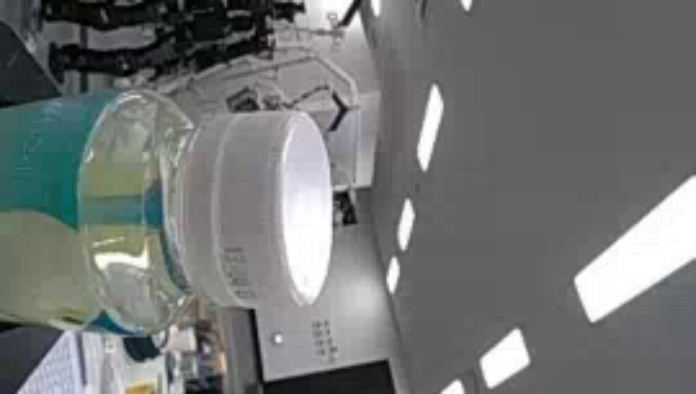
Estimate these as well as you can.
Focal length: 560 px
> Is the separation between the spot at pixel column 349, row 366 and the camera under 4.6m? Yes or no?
No.
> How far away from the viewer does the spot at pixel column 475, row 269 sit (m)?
That's 5.27m.
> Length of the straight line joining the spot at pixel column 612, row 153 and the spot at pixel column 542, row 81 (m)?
Estimated: 0.78m.
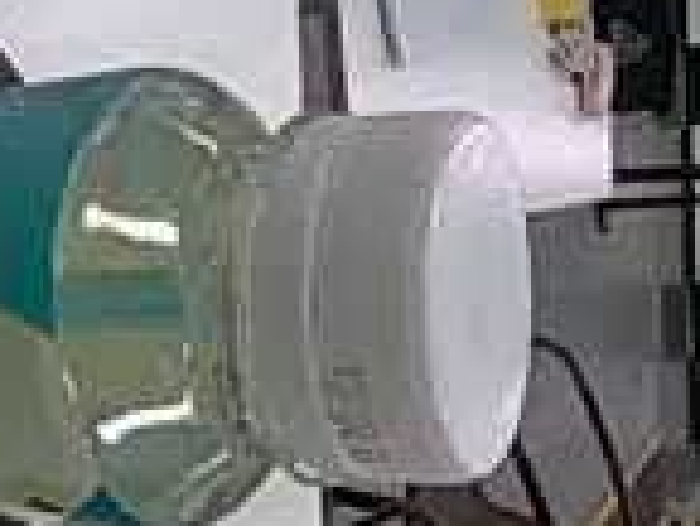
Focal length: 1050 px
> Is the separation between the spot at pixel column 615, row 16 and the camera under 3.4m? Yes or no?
Yes.
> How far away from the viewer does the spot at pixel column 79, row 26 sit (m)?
That's 0.36m.
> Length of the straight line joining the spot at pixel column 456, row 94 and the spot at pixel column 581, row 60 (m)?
Estimated: 0.59m.
